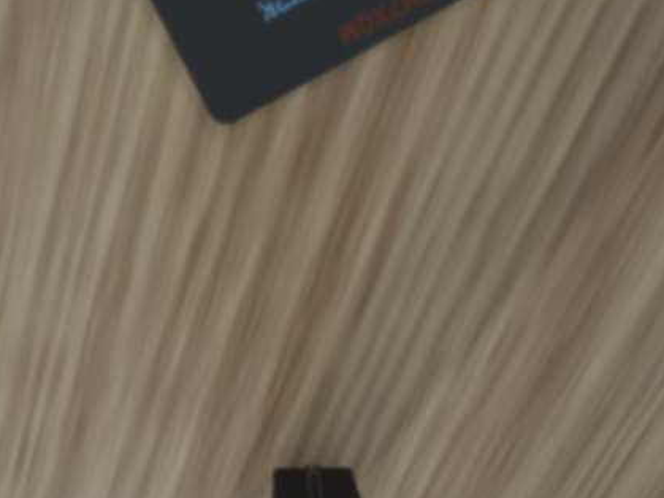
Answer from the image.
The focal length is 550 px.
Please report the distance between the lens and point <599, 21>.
The camera is separated from point <599, 21> by 9.6 centimetres.

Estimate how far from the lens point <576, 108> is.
The distance between the lens and point <576, 108> is 9.9 centimetres.

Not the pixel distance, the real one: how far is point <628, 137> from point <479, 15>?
The actual distance between point <628, 137> and point <479, 15> is close to 3.3 centimetres.

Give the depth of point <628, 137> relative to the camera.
The distance from the camera to point <628, 137> comes out to 10.2 centimetres.

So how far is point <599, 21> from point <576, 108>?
Measured point to point, point <599, 21> and point <576, 108> are 1.3 centimetres apart.

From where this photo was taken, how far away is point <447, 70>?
The distance from the camera to point <447, 70> is 9.5 centimetres.

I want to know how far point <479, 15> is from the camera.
The scene depth at point <479, 15> is 9.4 centimetres.

